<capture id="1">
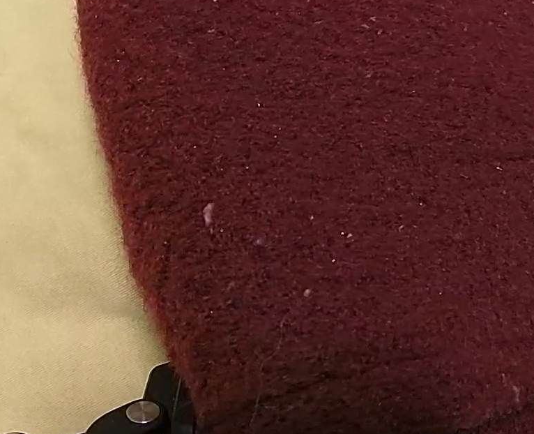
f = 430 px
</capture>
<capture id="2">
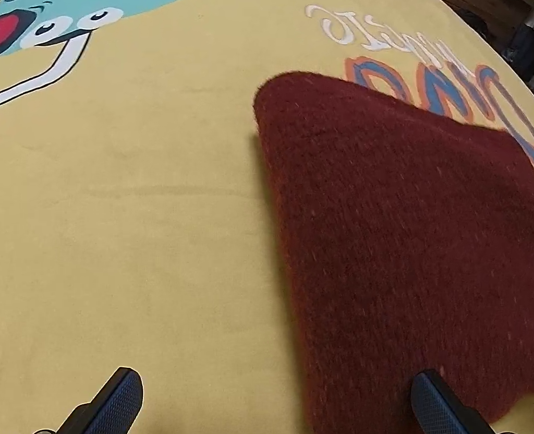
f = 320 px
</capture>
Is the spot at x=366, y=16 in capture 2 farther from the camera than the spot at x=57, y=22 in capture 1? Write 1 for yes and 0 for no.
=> 1
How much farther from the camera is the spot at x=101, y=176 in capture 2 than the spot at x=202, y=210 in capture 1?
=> 4.6 in
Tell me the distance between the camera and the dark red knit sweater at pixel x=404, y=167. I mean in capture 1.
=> 4.2 in
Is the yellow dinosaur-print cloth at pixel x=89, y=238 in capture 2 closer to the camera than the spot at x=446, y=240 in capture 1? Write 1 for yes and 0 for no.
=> 0
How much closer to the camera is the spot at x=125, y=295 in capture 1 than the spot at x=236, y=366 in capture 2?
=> 2.1 in
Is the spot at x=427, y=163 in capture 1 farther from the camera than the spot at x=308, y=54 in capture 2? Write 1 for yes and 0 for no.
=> 0
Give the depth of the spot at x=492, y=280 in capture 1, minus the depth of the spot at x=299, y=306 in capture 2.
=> -2.0 in
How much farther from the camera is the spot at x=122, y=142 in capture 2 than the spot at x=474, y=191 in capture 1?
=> 4.7 in
